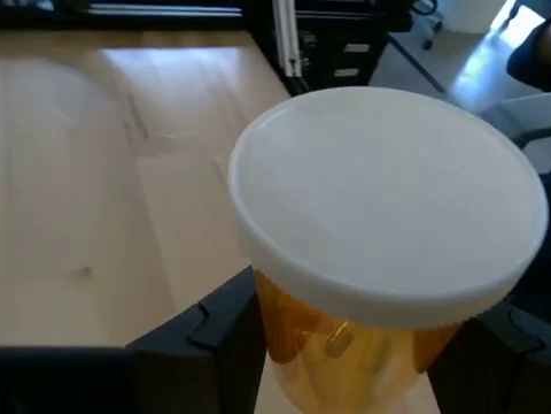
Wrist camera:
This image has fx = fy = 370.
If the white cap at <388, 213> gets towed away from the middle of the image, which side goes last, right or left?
left
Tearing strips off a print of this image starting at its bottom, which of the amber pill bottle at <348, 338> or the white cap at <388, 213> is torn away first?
the amber pill bottle
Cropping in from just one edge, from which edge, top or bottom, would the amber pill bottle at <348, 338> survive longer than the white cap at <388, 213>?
top
